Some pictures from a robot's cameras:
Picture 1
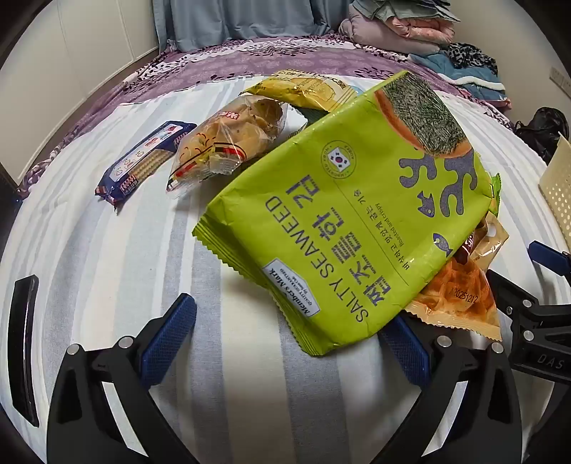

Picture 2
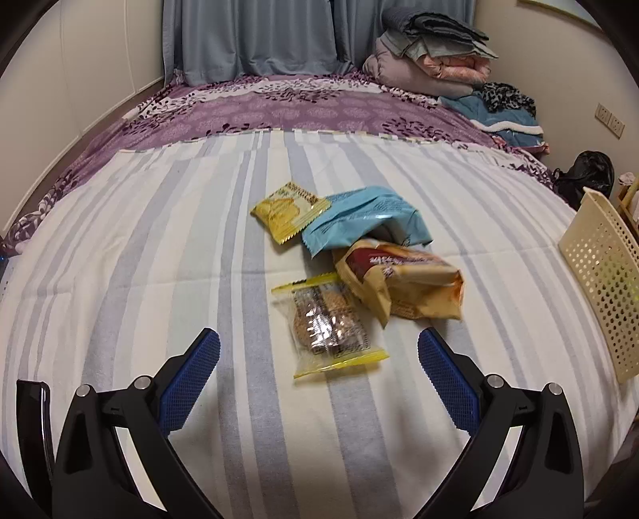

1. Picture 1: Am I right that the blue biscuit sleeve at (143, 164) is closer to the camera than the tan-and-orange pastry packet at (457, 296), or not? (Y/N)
N
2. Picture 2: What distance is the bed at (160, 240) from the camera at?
8.3 inches
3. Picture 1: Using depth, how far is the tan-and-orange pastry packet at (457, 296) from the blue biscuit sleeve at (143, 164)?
9.8 inches
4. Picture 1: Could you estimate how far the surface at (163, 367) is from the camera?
2.7 inches
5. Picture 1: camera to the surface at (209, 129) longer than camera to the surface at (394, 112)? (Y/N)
Y
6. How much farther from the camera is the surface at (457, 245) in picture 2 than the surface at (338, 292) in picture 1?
5.5 inches
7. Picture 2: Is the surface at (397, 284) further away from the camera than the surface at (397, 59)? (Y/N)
N
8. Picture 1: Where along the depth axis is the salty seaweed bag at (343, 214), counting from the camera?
3.1 inches
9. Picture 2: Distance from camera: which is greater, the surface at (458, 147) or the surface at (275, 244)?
the surface at (458, 147)
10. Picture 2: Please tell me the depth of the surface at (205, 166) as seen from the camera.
12.7 inches
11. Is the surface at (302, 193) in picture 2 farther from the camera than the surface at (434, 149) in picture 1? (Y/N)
Y
